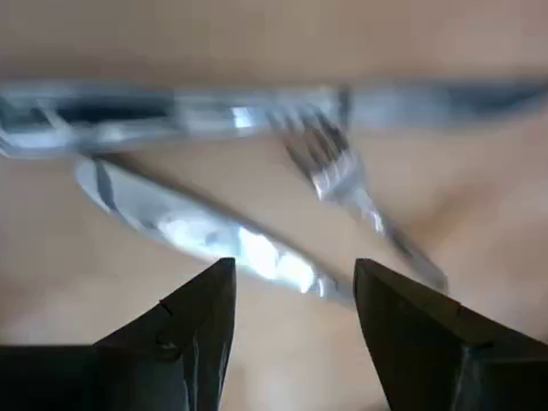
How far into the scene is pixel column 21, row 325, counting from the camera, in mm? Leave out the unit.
140
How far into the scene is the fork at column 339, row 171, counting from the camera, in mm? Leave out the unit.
150
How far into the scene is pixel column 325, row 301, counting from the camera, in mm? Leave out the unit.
199
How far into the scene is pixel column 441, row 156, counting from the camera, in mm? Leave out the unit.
165
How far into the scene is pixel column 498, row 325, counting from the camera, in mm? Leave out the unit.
66
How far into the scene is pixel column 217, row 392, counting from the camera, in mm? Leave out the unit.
84
